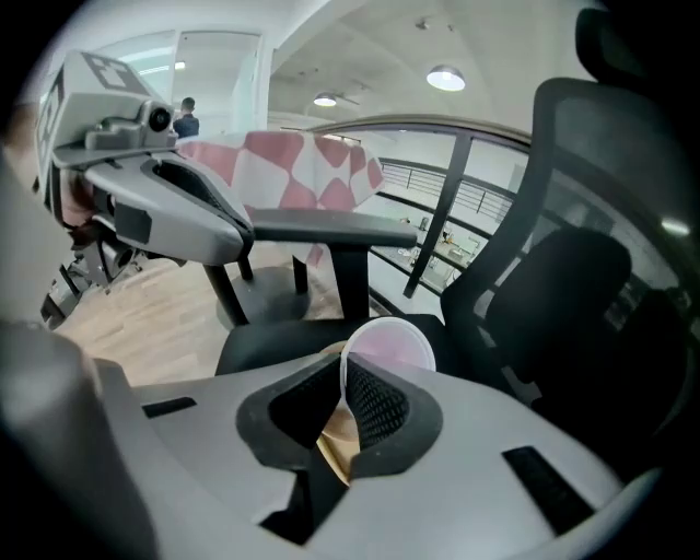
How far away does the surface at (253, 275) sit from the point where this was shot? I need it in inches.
I'd estimate 42.2 in.

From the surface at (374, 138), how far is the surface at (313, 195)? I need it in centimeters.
Straight line: 750.1 cm.

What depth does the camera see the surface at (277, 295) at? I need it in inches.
Estimated at 37.6 in.

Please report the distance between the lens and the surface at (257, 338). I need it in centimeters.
The camera is 23.9 cm from the surface at (257, 338).

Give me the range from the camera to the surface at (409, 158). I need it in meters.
Somewhere near 5.204 m.

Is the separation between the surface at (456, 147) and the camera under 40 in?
Yes

